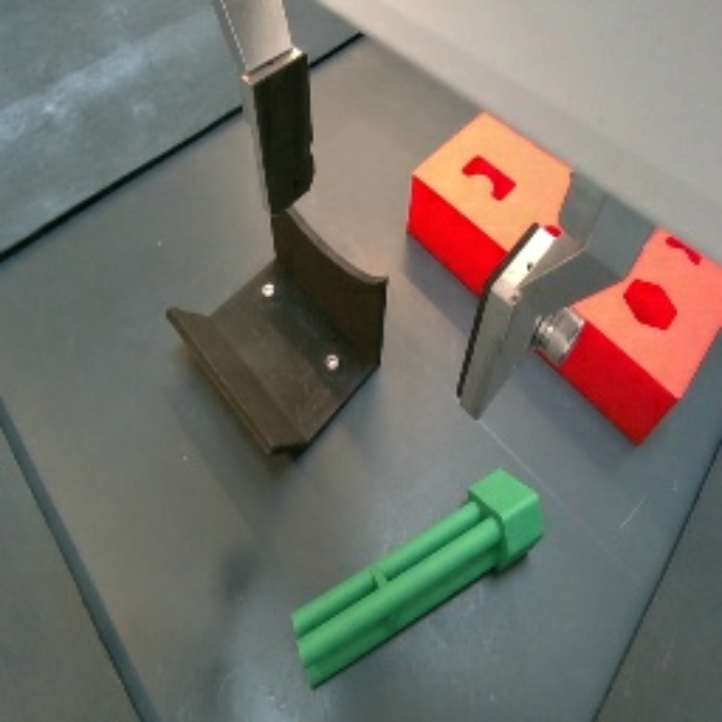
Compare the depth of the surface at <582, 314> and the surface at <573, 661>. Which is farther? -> The surface at <582, 314>.
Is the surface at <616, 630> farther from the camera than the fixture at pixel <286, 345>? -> No.
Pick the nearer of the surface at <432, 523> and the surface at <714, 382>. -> The surface at <432, 523>.
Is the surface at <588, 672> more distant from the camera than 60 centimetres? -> No.
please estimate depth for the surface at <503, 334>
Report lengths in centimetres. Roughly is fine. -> 11 centimetres.
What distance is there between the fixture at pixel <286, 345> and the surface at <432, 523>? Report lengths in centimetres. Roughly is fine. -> 15 centimetres.
